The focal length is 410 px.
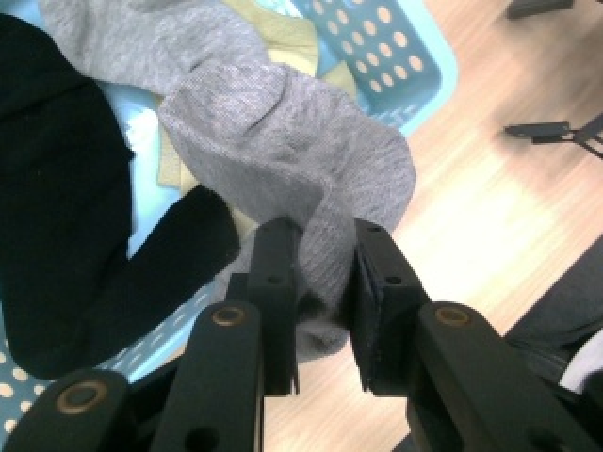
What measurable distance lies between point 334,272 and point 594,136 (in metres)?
0.275

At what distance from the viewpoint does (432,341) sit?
0.066 meters

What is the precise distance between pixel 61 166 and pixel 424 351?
23.4 cm

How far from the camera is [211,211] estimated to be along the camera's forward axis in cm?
24.8

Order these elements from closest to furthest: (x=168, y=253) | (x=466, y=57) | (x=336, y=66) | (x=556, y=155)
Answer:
(x=168, y=253) → (x=336, y=66) → (x=466, y=57) → (x=556, y=155)

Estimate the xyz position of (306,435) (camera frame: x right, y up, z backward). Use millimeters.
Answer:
(3, -158, -306)

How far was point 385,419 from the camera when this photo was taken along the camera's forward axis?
0.321m

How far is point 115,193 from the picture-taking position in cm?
24.6

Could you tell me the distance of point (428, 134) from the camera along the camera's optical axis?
30.4cm

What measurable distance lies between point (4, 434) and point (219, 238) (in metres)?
0.142

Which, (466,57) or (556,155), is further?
(556,155)

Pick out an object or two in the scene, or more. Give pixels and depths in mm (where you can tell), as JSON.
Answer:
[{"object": "black sock", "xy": [21, 198], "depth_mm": 225}, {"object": "yellow cloth", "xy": [281, 31], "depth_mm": 256}, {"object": "grey sock", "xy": [285, 142]}]

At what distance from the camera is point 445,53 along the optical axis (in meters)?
0.210

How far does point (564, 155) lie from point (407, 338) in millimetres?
326

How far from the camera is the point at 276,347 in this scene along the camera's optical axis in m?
0.078

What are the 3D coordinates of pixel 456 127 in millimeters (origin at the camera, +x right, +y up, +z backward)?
(115, 73, -309)

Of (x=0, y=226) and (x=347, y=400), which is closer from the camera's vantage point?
(x=0, y=226)

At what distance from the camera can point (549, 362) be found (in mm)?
450
